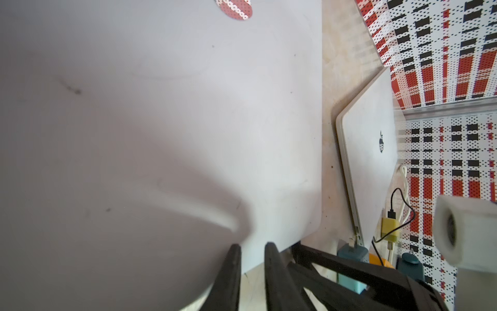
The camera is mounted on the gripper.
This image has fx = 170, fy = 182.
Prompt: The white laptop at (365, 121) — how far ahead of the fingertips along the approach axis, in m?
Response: Around 0.188 m

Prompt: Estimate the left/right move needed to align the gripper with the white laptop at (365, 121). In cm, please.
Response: Right by 16.9 cm

